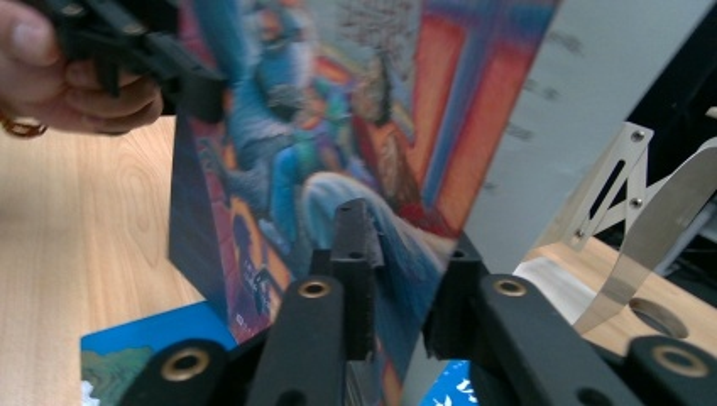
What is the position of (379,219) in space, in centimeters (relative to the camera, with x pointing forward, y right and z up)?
(9.5, 0.6, -0.4)

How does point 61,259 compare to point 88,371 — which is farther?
point 61,259

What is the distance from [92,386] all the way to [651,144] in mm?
1803

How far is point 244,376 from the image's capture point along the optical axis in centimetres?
6.1

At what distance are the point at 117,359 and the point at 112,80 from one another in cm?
14.1

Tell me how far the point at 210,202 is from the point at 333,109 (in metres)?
0.104

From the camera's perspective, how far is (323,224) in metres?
0.136

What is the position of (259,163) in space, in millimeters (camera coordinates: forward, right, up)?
(156, -42, 17)

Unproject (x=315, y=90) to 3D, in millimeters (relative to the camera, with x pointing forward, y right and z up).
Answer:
(127, -15, 39)

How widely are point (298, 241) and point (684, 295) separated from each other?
0.450 metres

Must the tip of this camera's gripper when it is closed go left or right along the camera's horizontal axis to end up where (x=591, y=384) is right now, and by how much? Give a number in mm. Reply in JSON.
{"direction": "right", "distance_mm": 21}

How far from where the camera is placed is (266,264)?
169mm

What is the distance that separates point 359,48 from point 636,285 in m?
0.337

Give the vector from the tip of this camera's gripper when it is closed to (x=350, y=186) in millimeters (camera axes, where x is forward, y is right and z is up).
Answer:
(11, -11, 12)

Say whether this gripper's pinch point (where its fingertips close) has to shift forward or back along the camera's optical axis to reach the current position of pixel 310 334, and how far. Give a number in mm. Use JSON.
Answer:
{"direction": "back", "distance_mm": 57}

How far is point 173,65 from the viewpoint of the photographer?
154mm

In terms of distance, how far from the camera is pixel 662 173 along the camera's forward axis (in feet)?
4.799

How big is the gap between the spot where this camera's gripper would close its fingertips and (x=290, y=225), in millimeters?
53

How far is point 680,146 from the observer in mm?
1395

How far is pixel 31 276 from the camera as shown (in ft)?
0.830

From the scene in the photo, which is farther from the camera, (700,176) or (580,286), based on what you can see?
(580,286)

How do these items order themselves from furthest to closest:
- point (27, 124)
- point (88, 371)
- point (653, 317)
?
1. point (653, 317)
2. point (27, 124)
3. point (88, 371)

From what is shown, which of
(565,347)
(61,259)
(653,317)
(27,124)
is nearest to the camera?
(565,347)

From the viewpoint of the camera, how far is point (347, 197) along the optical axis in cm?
12.4

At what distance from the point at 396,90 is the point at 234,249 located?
12.7cm

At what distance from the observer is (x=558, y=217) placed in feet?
1.238

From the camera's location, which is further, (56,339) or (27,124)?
(27,124)
